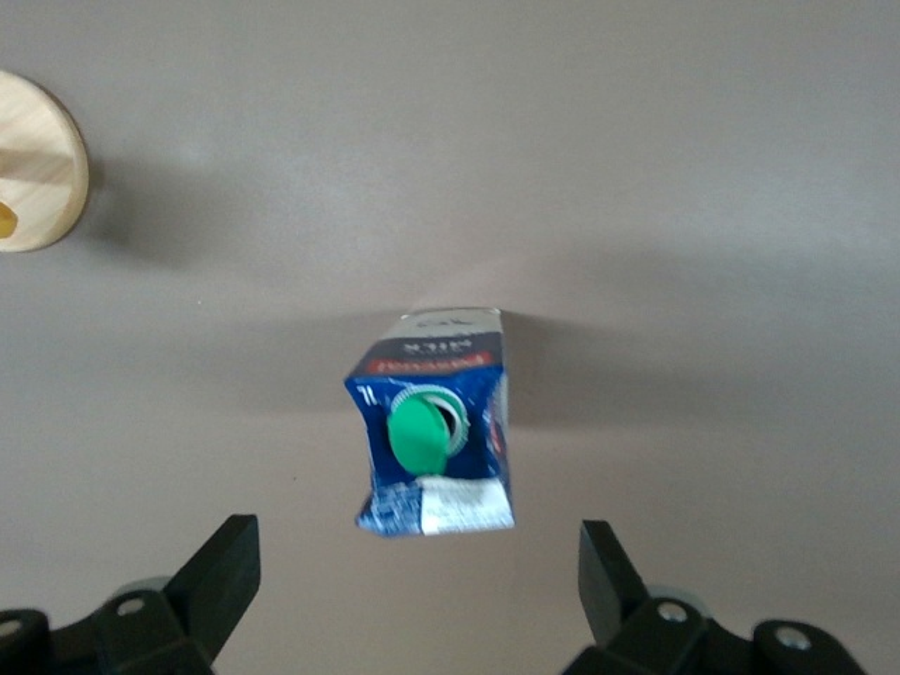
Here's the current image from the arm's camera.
The disc is positioned to the gripper's left.
From the current fingertip position, the milk is reached by moving 0 cm right, 2 cm up and 6 cm forward.
Along the tool axis, the disc sits beyond the tool tip by 24 cm.
In the wrist camera frame, the gripper points at the disc by going up.
